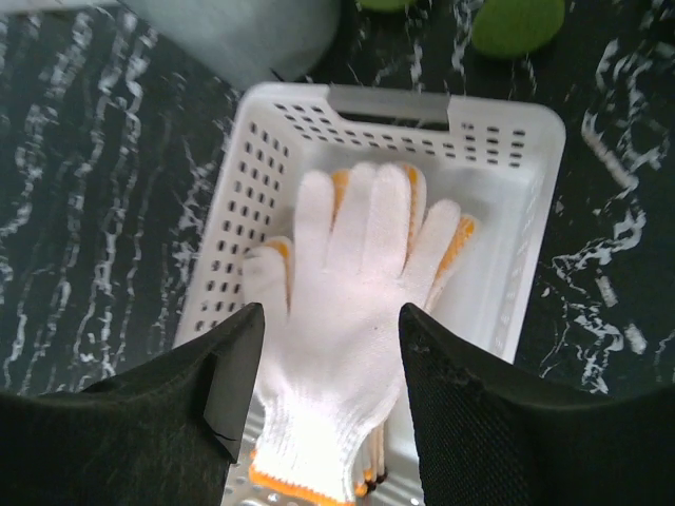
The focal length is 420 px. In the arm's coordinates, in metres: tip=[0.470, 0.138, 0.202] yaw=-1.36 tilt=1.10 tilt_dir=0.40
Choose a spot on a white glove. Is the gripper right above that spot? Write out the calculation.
White glove: pixel (331, 380)
Where the gripper would land: (417, 327)
Error right in the image: about -0.052 m
Error up in the image: about -0.036 m
Image right, in the arm's axes = (cos(yaw), sin(yaw)) = (cos(-1.36), sin(-1.36)) = (0.209, -0.978)
Image up, in the arm's axes = (-sin(yaw), cos(yaw)) = (0.978, 0.209)
Move = error right * image right + error up * image up = -0.052 * (0.209, -0.978) + (-0.036) * (0.978, 0.209) = (-0.046, 0.043) m
Target = tip + move = (0.470, 0.138) + (-0.046, 0.043) = (0.424, 0.181) m
Length of the move = sqrt((-0.046)^2 + 0.043^2) = 0.063 m
Lined up (within 0.02 m)? 0.063 >= 0.02, so no
